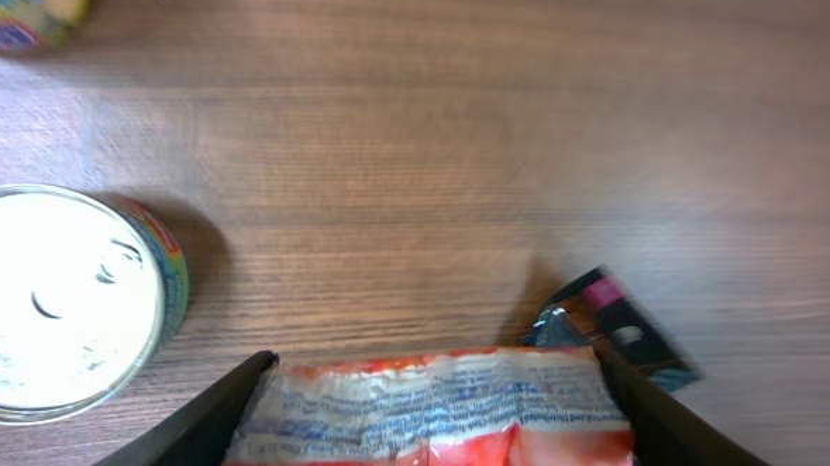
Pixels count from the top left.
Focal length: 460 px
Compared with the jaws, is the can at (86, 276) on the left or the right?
left

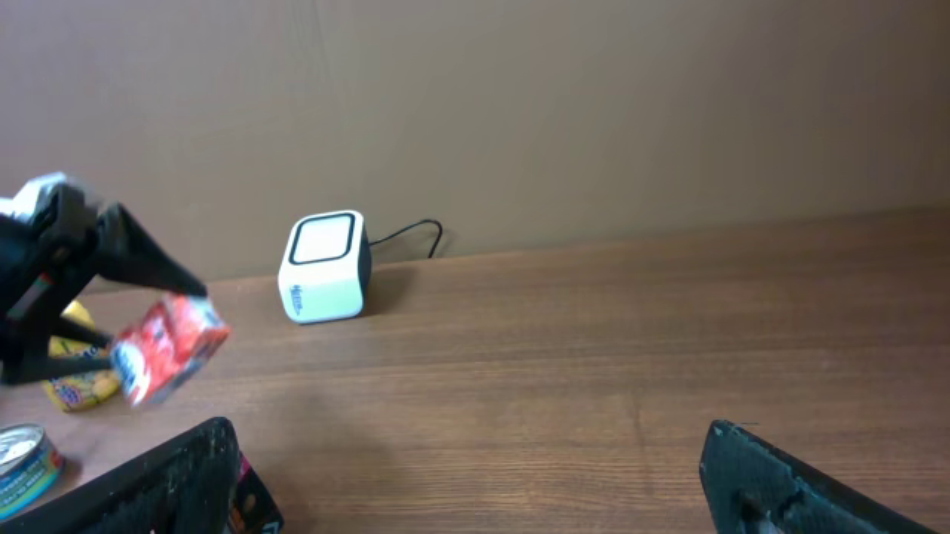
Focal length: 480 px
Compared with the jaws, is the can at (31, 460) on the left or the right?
left

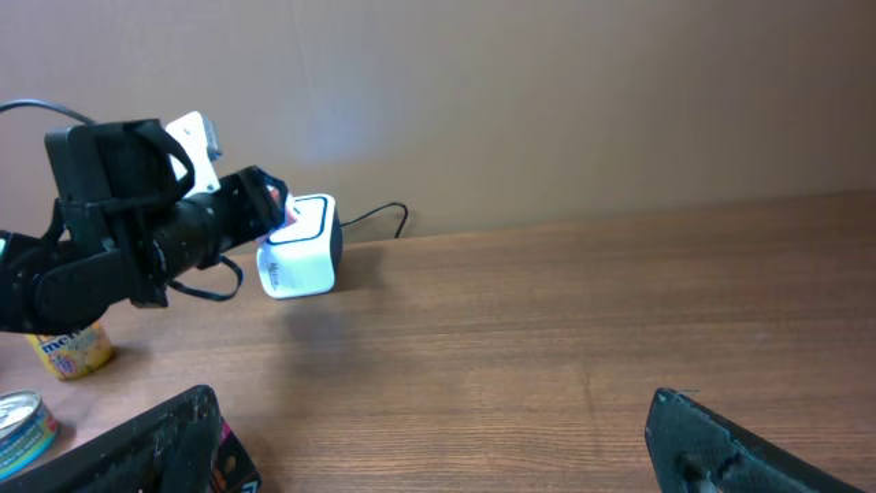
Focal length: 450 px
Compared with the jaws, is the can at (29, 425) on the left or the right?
left

